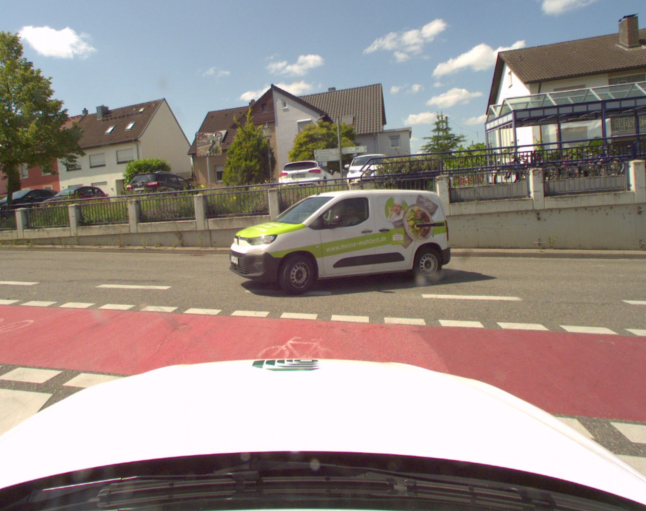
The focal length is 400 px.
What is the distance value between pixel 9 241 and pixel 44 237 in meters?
1.68

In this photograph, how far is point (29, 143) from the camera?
1584 centimetres

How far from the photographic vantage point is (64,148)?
662 inches

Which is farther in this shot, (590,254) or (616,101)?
(616,101)

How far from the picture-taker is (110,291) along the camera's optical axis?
7.07 m

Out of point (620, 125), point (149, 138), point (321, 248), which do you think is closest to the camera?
point (321, 248)

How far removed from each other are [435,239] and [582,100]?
994 centimetres

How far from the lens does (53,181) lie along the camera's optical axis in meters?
40.9

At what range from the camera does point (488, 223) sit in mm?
12413

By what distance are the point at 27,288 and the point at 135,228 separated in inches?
253

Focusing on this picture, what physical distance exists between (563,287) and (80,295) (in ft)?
28.2

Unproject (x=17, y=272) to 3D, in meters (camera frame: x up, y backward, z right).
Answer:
(-0.42, -9.23, -7.50)

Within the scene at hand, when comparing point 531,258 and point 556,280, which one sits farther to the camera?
point 531,258

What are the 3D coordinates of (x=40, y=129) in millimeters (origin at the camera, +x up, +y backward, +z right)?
(5482, -16190, -12583)

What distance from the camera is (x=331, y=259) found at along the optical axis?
24.2 ft

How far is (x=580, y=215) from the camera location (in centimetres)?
1222

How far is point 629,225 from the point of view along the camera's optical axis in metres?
12.2

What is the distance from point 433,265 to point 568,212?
6.28 meters

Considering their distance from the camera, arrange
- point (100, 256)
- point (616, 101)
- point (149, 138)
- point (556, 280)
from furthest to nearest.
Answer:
point (149, 138)
point (616, 101)
point (100, 256)
point (556, 280)

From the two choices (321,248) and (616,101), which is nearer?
(321,248)

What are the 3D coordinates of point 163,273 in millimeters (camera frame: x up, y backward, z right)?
(-400, -8983, -3676)

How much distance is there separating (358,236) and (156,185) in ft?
39.9

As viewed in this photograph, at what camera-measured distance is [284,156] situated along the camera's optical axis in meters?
32.8
